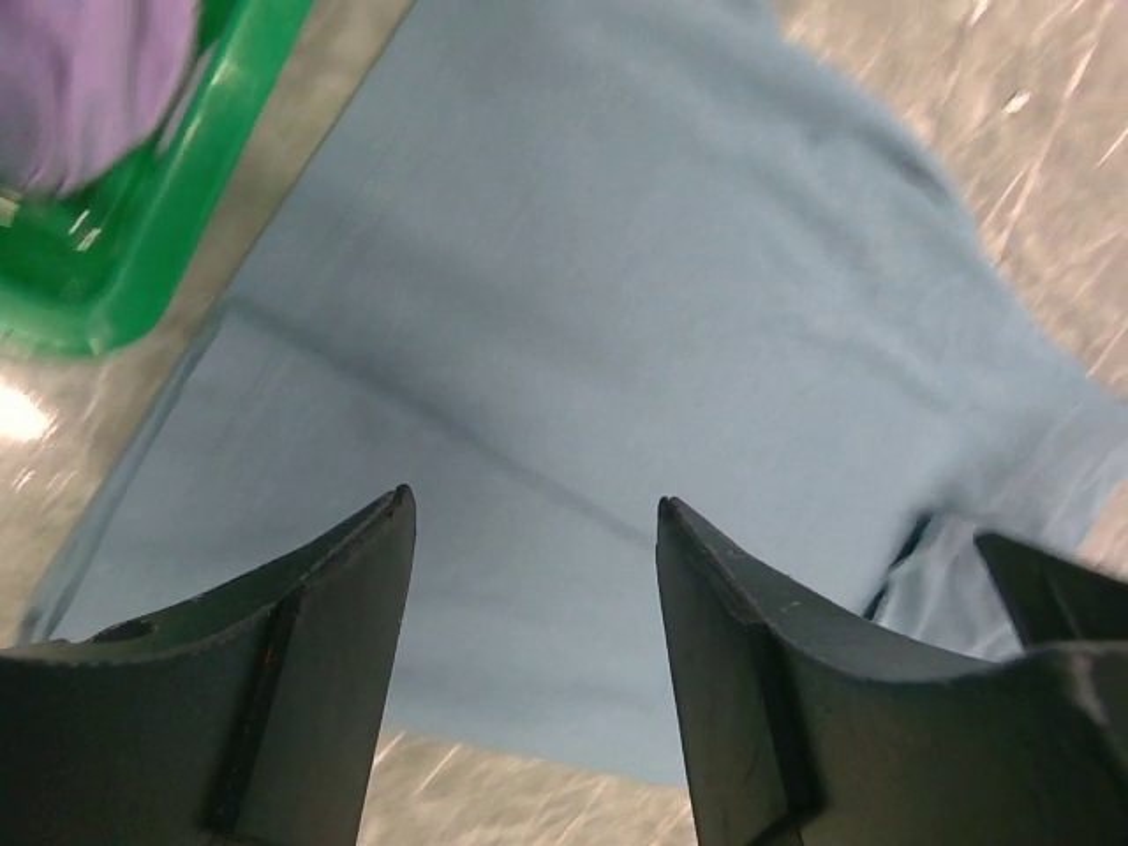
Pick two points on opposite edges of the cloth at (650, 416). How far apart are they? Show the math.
Actual span ≈ 33.4 cm
Edge pixels: (442, 736), (862, 94)
Apparent span = √((862 - 442)² + (736 - 94)²) = 767 px
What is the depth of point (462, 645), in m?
0.287
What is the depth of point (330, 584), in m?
0.097
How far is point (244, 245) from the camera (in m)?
0.200
